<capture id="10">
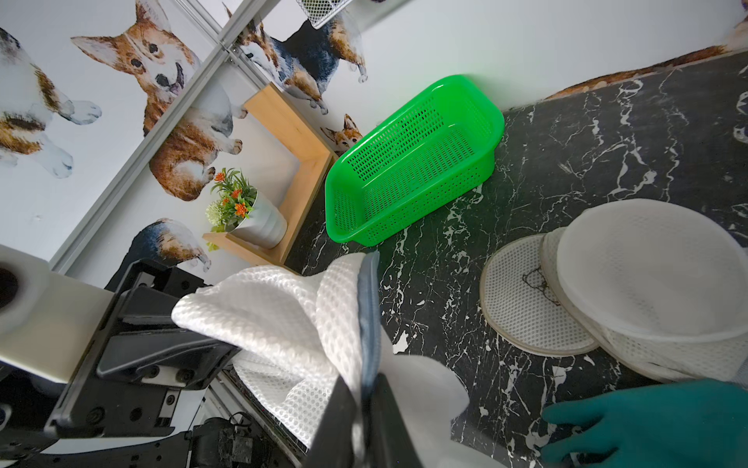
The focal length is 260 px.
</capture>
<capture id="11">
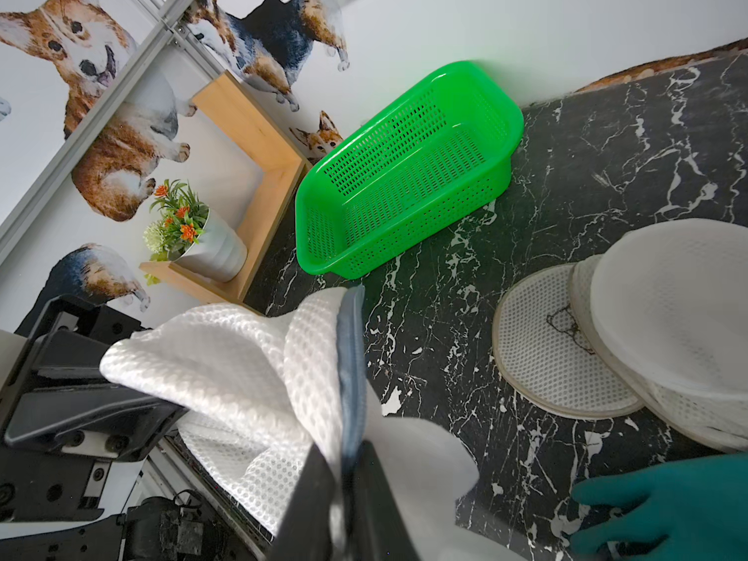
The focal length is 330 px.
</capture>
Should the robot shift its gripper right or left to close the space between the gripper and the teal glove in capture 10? right
